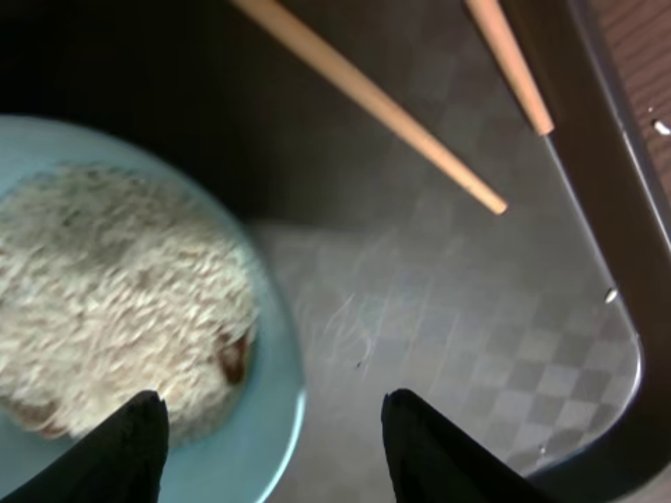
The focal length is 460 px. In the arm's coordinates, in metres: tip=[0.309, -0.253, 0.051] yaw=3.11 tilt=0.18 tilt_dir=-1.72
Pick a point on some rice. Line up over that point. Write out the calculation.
Rice: at (101, 301)
Where the gripper would land: (265, 335)
Gap right in the picture ≈ -0.048 m
Gap up in the picture ≈ 0.007 m
Picture right, in the arm's axes = (cos(yaw), sin(yaw)) = (cos(3.11), sin(3.11)) = (-1.000, 0.032)
Picture up, in the arm's axes = (-sin(yaw), cos(yaw)) = (-0.032, -1.000)
Move = gap right × picture right + gap up × picture up = -0.048 × (-1.000, 0.032) + 0.007 × (-0.032, -1.000) = (0.048, -0.009) m
Goal = tip + move = (0.309, -0.253) + (0.048, -0.009) = (0.357, -0.262) m
Distance to move = √(0.048² + (-0.009)²) = 0.049 m
Already lined up (within 0.02 m)? 0.049 ≥ 0.02, so no
